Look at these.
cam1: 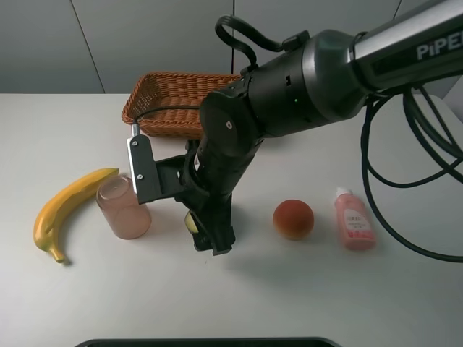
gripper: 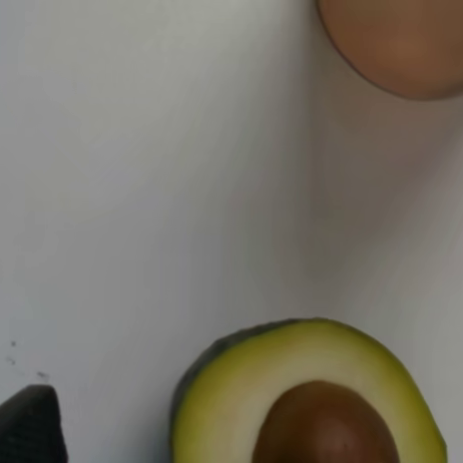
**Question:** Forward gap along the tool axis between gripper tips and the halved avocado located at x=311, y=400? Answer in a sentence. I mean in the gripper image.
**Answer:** Looking down the gripper's axis, the fingertips are behind the halved avocado located at x=311, y=400 by 0.6 centimeters.

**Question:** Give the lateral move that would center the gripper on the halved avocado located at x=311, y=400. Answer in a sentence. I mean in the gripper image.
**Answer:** Taken left-right from the claw, the halved avocado located at x=311, y=400 is located 0.2 centimeters right.

